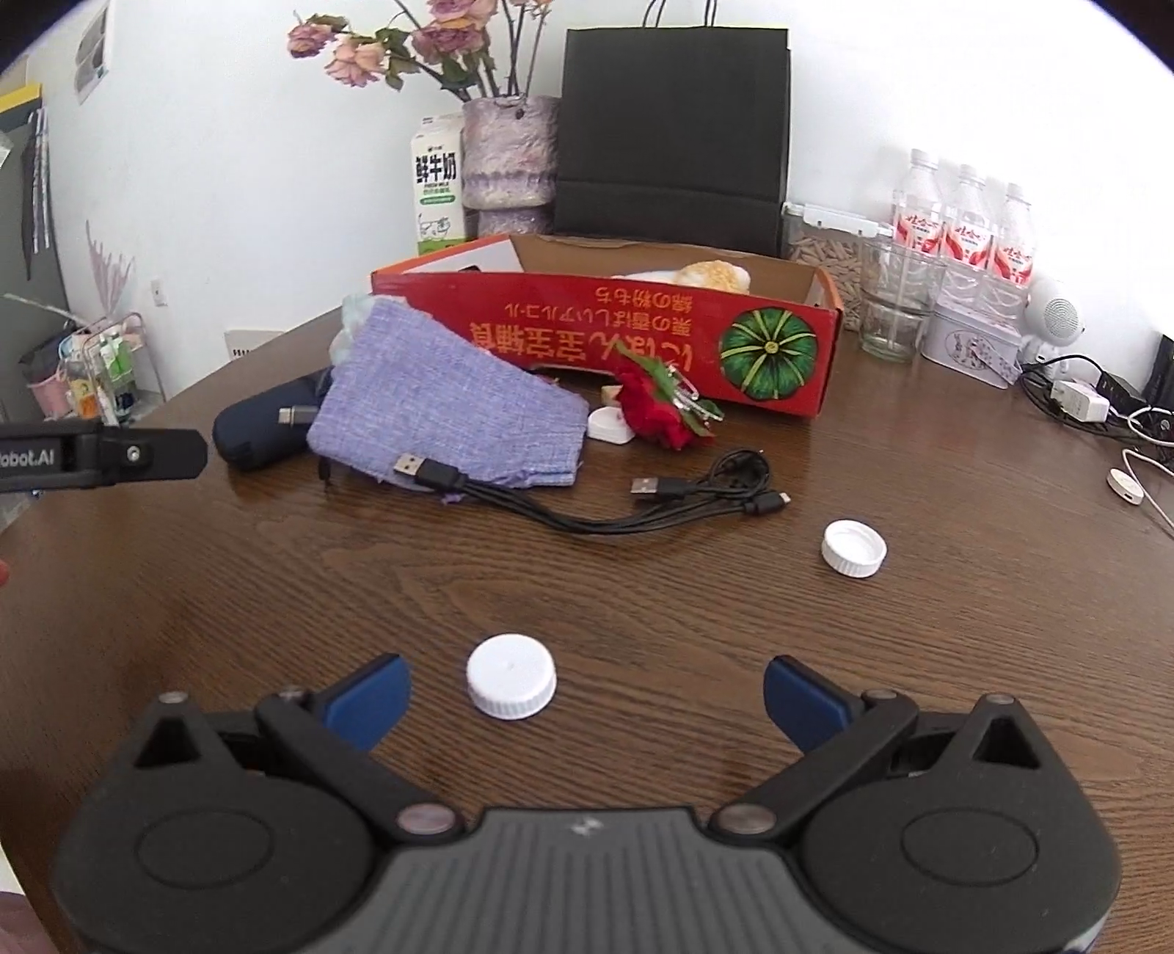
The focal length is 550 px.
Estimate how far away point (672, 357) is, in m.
0.323
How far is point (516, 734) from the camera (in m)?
0.167
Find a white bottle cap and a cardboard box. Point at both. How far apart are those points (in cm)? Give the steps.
White bottle cap: pixel (511, 667), depth ≈ 17.6 cm
Cardboard box: pixel (764, 349), depth ≈ 29.9 cm
Gap across the image ≈ 19.9 cm
Depth gap = 29.9 - 17.6 = 12.3 cm
Straight-line distance = √(gap across the image² + depth gap²) = √(19.9² + 12.3²) = 23.4 cm
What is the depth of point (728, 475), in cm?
27.4
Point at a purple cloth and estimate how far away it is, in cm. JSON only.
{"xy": [413, 389], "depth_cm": 27.4}
